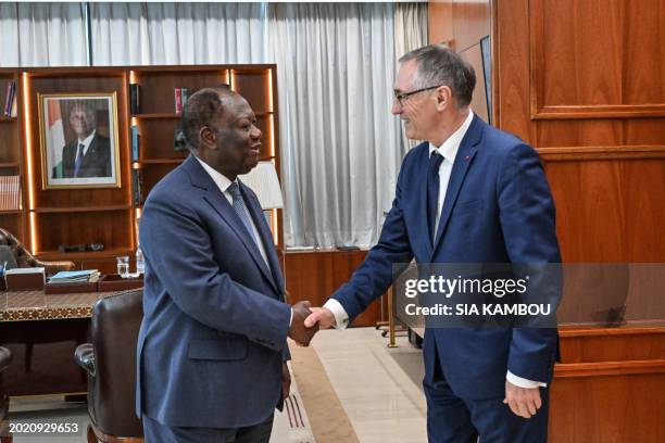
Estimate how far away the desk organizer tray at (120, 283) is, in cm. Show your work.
Edge pixels: (97, 283), (143, 281)
True size ≈ 25.7 cm
Apparent size = √((143 - 97)² + (283 - 281)²) = 46 px
Focal length ≈ 760 px
Distance from the camera = focal length × true size / apparent size = 760 × 25.7 / 46 = 424.6 cm
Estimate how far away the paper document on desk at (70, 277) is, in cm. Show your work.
Edge pixels: (49, 277), (99, 275)
True size ≈ 28.9 cm
Apparent size = √((99 - 49)² + (277 - 275)²) = 50 px
Distance from the camera = focal length × true size / apparent size = 760 × 28.9 / 50 = 439.3 cm
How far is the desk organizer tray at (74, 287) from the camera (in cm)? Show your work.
Edge pixels: (44, 288), (98, 287)
True size ≈ 29.9 cm
Apparent size = √((98 - 44)² + (288 - 287)²) = 54 px
Distance from the camera = focal length × true size / apparent size = 760 × 29.9 / 54 = 420.8 cm
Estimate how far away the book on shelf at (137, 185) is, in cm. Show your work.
Edge pixels: (136, 168), (138, 207)
True size ≈ 36.4 cm
Apparent size = √((138 - 136)² + (207 - 168)²) = 39 px
Distance from the camera = focal length × true size / apparent size = 760 × 36.4 / 39 = 709.3 cm
